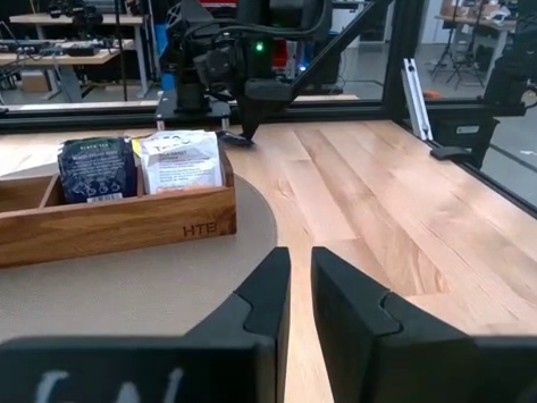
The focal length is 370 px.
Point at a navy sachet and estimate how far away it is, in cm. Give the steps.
Position in the image: (95, 169)
Endpoints: (59, 173), (135, 164)
Size in the image = sqrt((135 - 59)**2 + (173 - 164)**2) = 77 px
Actual size ~ 6.6 cm
Distance from the camera = focal length * actual size / size in the image = 370 * 6.6 / 77 = 31.7 cm
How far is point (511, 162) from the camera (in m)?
2.574
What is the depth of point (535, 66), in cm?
65.8
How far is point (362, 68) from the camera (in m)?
3.602
